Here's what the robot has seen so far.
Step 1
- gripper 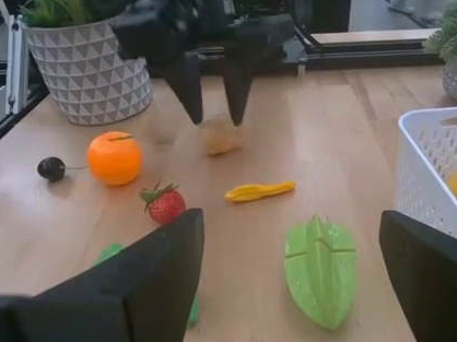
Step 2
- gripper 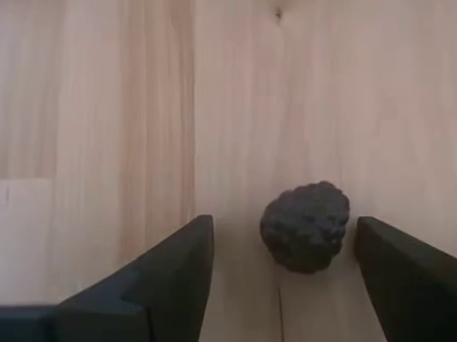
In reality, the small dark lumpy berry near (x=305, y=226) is 0.8 in wide.
